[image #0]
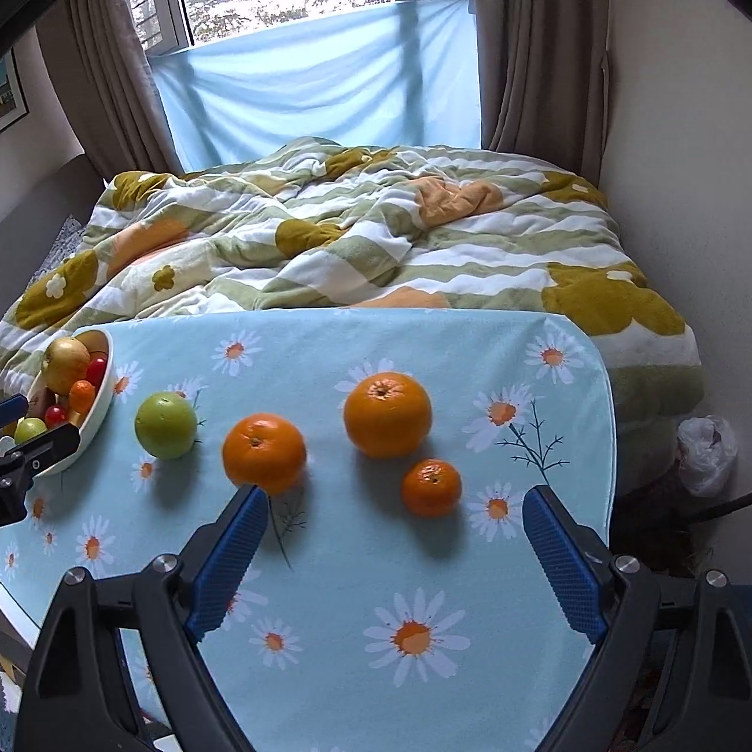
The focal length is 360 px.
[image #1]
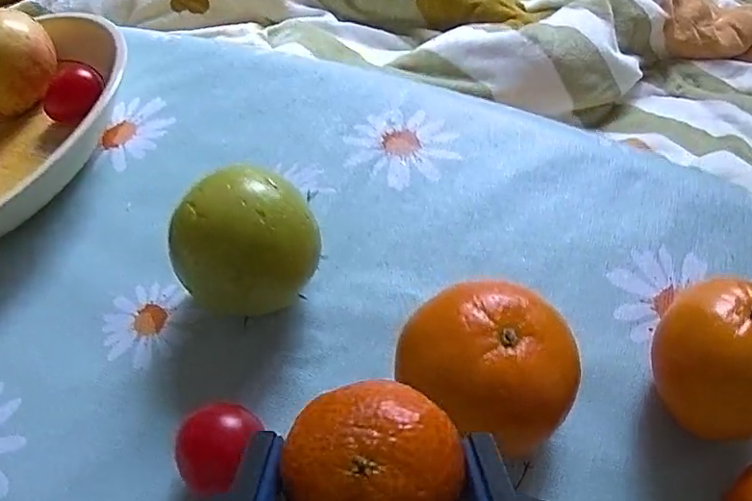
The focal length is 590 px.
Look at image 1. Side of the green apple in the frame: left.
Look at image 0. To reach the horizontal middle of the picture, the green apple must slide right.
